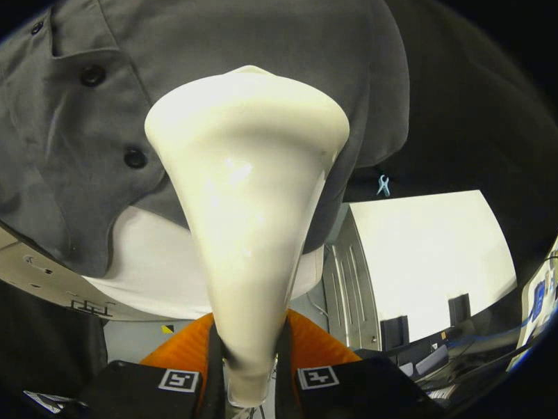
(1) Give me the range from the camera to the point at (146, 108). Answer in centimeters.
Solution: Approx. 9.6 cm.
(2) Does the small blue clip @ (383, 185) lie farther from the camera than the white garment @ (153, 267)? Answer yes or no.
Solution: Yes.
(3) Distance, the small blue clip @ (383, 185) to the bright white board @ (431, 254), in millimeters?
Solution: Approx. 664 mm.
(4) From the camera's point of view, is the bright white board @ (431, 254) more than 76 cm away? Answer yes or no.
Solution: No.
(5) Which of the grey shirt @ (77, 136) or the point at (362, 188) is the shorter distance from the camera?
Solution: The grey shirt @ (77, 136).
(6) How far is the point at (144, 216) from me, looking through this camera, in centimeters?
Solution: Approx. 16.6 cm.
